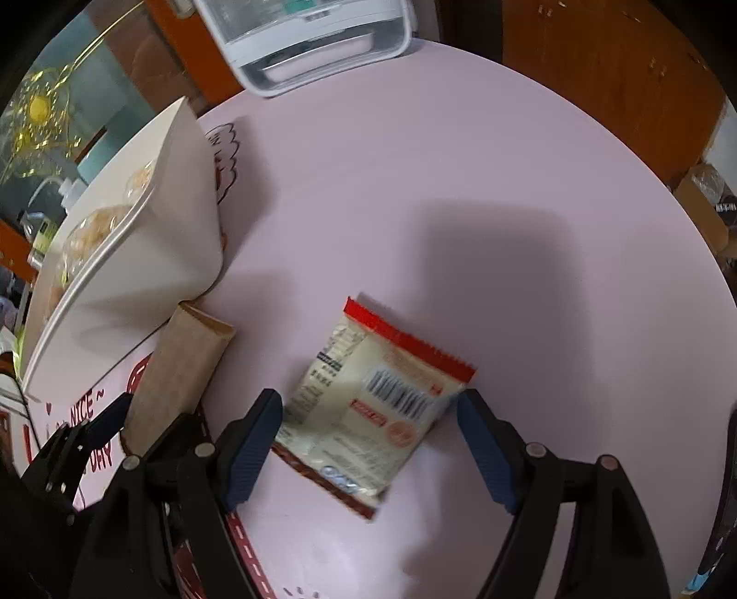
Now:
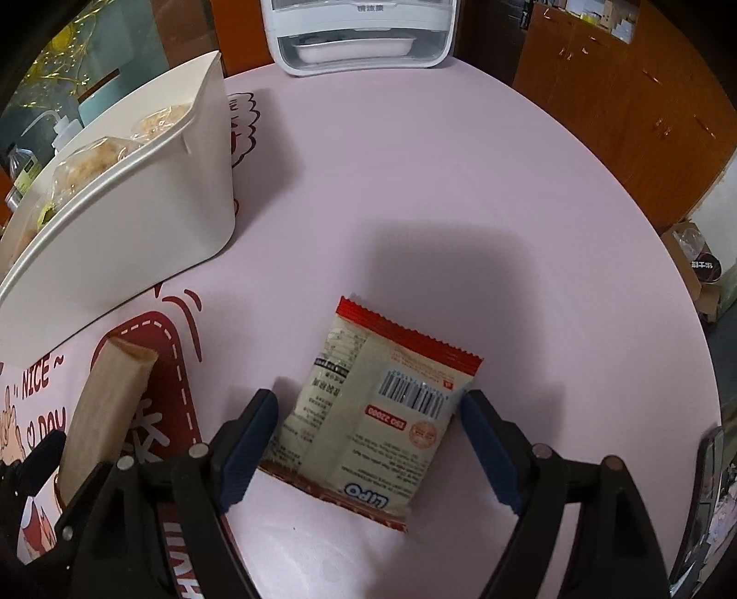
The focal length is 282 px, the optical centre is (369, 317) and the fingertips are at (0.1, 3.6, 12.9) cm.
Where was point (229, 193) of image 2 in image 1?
[215, 230]
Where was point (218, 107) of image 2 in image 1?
[192, 154]
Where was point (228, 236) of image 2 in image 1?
[218, 270]
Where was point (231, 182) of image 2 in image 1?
[217, 218]
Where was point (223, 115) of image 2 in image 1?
[200, 159]
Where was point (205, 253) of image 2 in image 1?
[201, 288]
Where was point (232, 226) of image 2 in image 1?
[220, 261]
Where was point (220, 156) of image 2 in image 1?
[200, 201]
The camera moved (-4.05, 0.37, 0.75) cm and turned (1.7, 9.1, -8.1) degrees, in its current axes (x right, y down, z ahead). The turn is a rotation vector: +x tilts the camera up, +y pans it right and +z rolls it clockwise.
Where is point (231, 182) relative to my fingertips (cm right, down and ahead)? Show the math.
In image 1: (217, 218)
Lens distortion: large, but it has little effect on this depth
Corrected for the turn = (217, 218) rotated by (-1.7, -9.1, 8.1) degrees = (173, 192)
Disparity in x = 173 - 231 = -58 px
Pixels from centre = 173 - 369 = -196 px
Depth = (focal length * move right - pixels from centre * move ahead) / disparity = (282 * (-4.05) - (-196) * 0.75) / (-58) = (-1142.1 - (-147)) / (-58) = -995.1 / (-58) = 17.2 cm
Right of the camera: about -10.2 cm
Down from the camera: about -10.0 cm
Offset = (right, down, depth) - fingertips = (-10.2, -10.0, 17.2) - (0.1, 3.6, 12.9) = (-10.3, -13.6, 4.3) cm
Is that point where the fingertips would close? no
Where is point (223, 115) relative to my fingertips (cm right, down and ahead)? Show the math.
In image 1: (200, 159)
Lens distortion: large, but it has little effect on this depth
Corrected for the turn = (200, 159) rotated by (-1.7, -9.1, 8.1) degrees = (163, 126)
Disparity in x = 163 - 223 = -60 px
Pixels from centre = 163 - 369 = -206 px
Depth = (focal length * move right - pixels from centre * move ahead) / disparity = (282 * (-4.05) - (-206) * 0.75) / (-60) = (-1142.1 - (-154.5)) / (-60) = -987.6 / (-60) = 16.5 cm
Right of the camera: about -12.2 cm
Down from the camera: about -16.7 cm
Offset = (right, down, depth) - fingertips = (-12.2, -16.7, 16.5) - (0.1, 3.6, 12.9) = (-12.3, -20.3, 3.6) cm
Is that point where the fingertips would close? no
